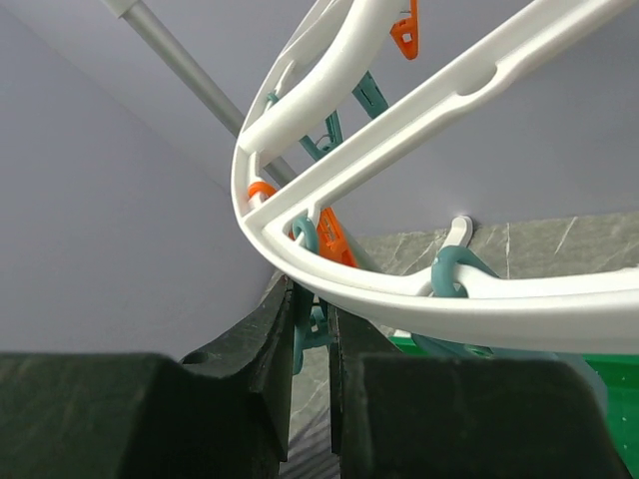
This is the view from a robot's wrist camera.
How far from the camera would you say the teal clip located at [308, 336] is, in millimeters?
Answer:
136 mm
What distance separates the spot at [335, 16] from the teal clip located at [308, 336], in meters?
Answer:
0.186 m
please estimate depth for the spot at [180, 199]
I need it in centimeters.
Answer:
82.0 cm
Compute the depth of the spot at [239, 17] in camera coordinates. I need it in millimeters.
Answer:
500 mm
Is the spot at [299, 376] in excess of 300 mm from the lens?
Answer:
yes
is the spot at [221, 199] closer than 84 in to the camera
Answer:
yes
